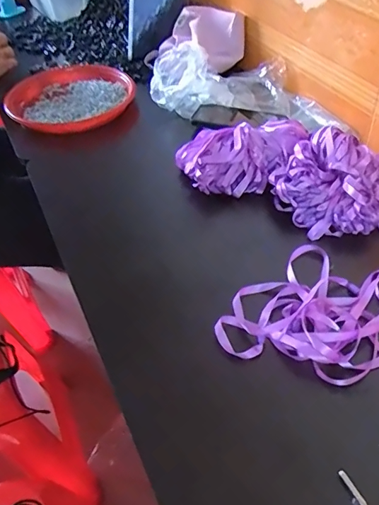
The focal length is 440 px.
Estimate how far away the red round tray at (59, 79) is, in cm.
88.0
